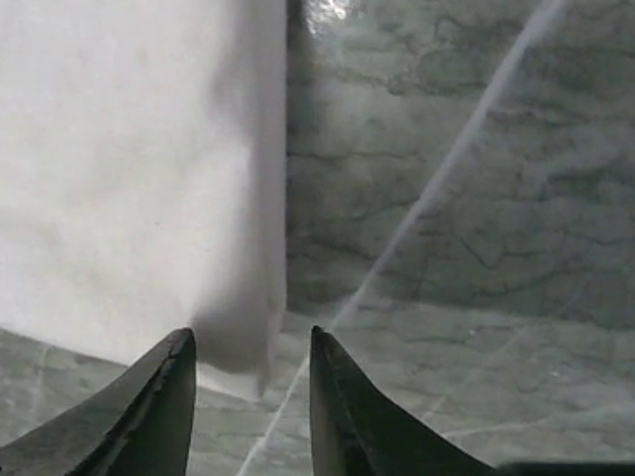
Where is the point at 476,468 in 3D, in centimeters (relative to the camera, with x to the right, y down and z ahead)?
(1.8, 2.6, 7.8)

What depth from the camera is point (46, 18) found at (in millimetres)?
118

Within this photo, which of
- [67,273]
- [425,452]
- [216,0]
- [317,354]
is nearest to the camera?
[425,452]

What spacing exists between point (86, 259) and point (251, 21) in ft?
0.222

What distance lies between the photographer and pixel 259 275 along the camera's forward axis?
0.452 feet

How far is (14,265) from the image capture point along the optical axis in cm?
15.7

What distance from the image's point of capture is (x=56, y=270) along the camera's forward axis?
0.154 meters

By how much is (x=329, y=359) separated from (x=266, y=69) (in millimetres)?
52

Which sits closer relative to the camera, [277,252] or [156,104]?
[156,104]

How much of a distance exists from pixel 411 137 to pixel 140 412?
7.3cm

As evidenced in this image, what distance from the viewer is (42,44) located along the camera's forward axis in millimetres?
122

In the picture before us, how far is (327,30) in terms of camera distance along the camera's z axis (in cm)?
12.7

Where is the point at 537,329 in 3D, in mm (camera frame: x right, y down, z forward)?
(48, 20, 153)

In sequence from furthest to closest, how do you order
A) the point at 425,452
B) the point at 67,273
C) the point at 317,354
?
the point at 67,273
the point at 317,354
the point at 425,452

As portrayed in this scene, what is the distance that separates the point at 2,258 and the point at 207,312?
0.053m

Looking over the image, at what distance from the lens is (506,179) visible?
0.439 ft

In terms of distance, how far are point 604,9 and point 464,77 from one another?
2.4 centimetres

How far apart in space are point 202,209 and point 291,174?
25 mm

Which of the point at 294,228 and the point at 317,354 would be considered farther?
the point at 294,228

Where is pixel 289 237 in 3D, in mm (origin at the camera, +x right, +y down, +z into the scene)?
(-7, 0, 159)

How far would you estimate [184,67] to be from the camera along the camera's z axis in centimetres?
11.5

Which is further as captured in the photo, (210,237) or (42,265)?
(42,265)

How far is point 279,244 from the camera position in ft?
0.497
